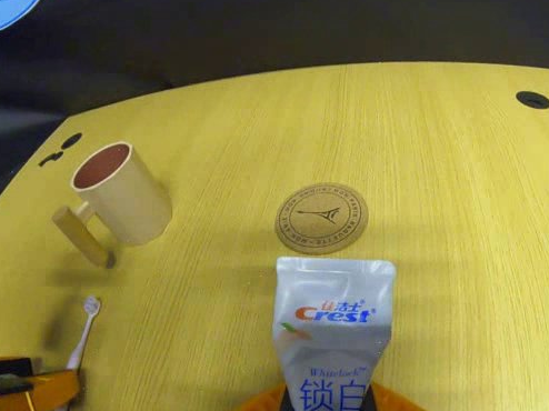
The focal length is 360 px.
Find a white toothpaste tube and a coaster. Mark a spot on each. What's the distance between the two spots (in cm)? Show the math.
White toothpaste tube: pixel (332, 324), depth ≈ 10.0 cm
Coaster: pixel (321, 218), depth ≈ 36.1 cm
Offset in the image plane ≈ 4.8 cm
Depth offset = 36.1 − 10.0 = 26.1 cm
Distance = √(offset in the image plane² + depth offset²) = √(4.8² + 26.1²) = 26.5 cm
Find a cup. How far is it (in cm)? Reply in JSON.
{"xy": [121, 194], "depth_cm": 32.1}
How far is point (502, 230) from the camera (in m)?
0.308
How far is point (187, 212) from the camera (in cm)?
40.3
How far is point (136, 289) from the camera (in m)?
0.336
